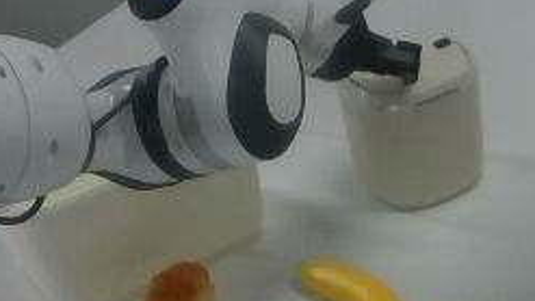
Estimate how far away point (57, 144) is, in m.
0.806
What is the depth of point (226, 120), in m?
0.985
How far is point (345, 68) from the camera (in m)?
1.154
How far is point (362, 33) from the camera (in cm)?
115.3
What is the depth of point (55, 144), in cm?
80.5
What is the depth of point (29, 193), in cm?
81.7
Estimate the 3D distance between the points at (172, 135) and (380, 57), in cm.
23.9
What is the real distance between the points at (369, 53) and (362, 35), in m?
0.019
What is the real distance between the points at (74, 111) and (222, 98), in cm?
18.0
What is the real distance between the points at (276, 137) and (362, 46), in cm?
18.1
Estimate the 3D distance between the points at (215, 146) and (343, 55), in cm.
18.5
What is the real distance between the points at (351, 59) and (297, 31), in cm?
9.1
